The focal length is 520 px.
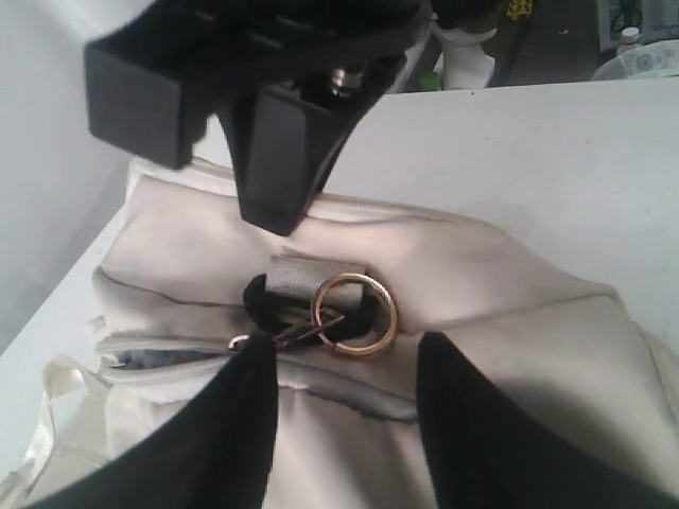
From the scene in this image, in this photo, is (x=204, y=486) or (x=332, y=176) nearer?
(x=204, y=486)

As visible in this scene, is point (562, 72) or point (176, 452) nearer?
point (176, 452)

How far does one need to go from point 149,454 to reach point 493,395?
5.5 centimetres

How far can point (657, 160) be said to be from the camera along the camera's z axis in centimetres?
34.4

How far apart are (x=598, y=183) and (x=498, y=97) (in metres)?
0.131

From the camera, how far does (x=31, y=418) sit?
42.8 centimetres

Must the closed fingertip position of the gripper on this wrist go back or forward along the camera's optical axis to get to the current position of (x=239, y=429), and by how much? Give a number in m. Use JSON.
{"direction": "back", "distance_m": 0.036}

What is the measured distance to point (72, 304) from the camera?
1.685 ft

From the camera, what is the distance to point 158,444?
0.246 feet

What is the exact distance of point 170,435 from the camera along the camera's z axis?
0.254ft

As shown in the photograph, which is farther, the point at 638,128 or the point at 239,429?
the point at 638,128

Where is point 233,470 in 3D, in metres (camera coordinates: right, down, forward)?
(-0.016, 0.036, 0.080)

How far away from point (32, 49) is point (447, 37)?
3.711ft

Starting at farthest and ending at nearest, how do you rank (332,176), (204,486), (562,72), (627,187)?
(562,72), (332,176), (627,187), (204,486)

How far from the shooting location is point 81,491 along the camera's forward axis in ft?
0.208

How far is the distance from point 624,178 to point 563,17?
1.686 m

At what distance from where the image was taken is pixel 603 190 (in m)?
0.346

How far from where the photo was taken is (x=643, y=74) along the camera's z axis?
1.189 metres

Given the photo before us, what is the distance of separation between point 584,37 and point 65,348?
1.719m

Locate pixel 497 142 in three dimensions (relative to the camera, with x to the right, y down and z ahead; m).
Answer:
(0.126, -0.070, 0.413)

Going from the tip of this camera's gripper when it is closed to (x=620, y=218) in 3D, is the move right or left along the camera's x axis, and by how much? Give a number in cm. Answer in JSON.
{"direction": "right", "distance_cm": 17.4}

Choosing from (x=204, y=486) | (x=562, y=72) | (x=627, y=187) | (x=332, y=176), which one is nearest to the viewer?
(x=204, y=486)

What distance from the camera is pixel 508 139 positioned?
411 millimetres

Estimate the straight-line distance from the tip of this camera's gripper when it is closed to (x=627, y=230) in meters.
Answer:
0.268

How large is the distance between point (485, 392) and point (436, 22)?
1.424 metres

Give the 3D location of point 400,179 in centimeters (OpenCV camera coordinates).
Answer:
(5.2, -4.3, 43.0)

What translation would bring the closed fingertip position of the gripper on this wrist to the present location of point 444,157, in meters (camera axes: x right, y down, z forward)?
(0.085, -0.092, 0.307)
